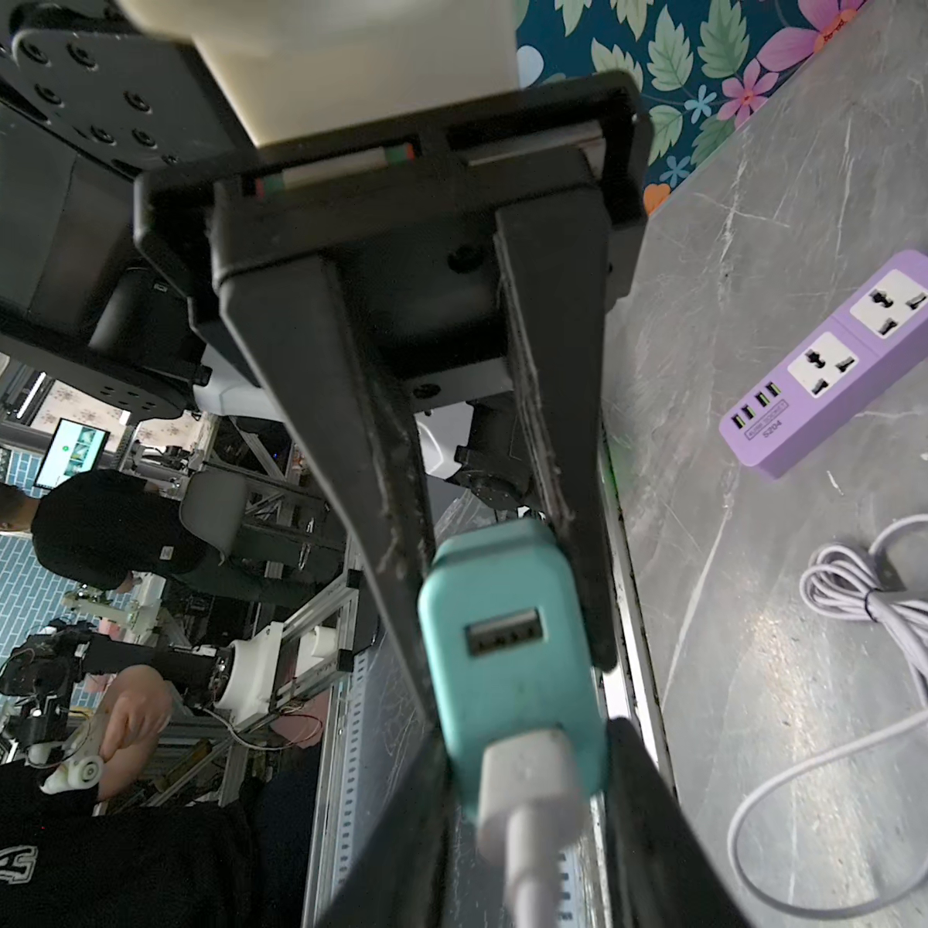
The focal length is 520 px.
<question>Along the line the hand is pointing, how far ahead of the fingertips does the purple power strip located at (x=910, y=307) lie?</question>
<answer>About 10.4 in.</answer>
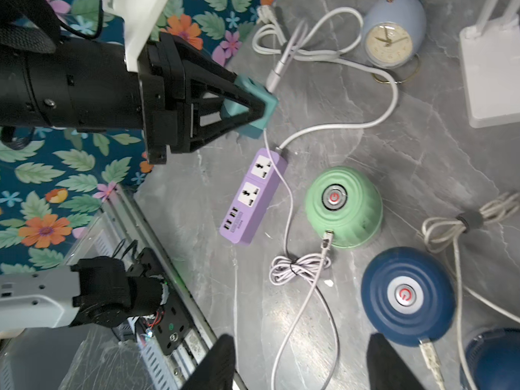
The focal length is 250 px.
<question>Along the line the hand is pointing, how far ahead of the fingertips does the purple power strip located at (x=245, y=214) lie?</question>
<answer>About 12.2 in.</answer>
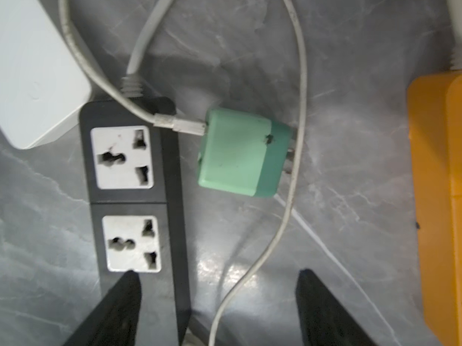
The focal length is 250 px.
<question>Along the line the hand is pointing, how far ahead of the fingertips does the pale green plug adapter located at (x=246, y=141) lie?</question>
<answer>About 2.3 in.</answer>
